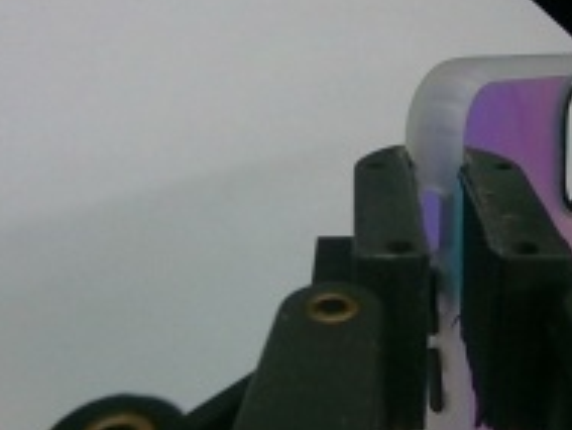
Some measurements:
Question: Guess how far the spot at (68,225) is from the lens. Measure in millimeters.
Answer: 255

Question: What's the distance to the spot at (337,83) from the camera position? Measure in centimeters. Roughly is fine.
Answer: 37

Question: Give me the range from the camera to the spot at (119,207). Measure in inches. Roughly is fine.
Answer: 11

